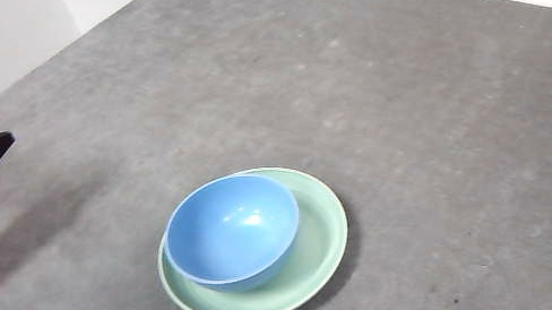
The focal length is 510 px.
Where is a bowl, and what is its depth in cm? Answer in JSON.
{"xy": [233, 232], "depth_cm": 55.6}
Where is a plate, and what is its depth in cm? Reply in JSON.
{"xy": [324, 239], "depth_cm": 54.5}
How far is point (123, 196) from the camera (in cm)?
63.1
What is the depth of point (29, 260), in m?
0.583
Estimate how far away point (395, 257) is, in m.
0.528
